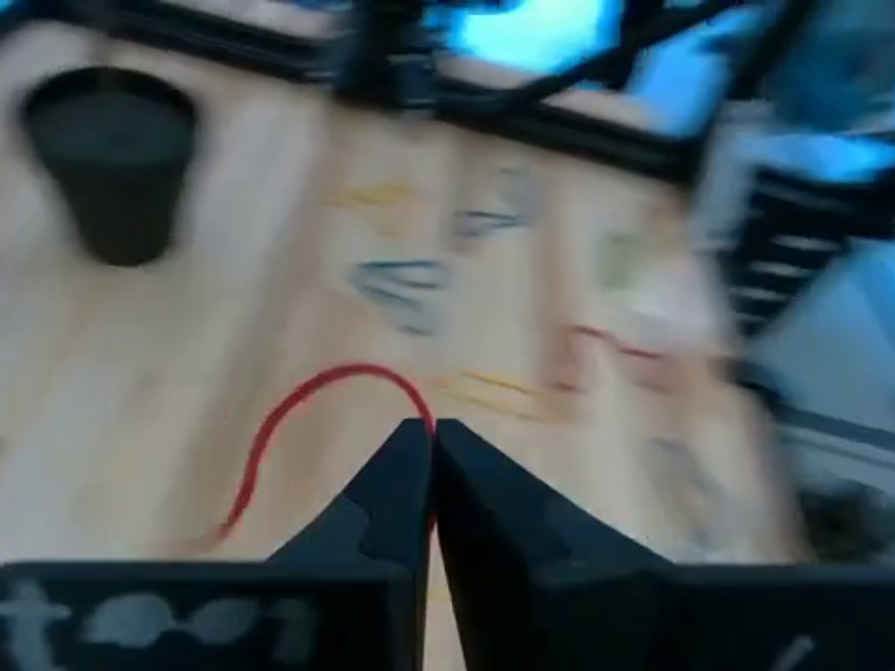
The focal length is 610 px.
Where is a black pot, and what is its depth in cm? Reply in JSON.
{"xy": [109, 124], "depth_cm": 40.4}
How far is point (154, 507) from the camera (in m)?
0.333
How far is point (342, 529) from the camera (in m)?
0.066
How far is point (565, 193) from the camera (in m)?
0.635
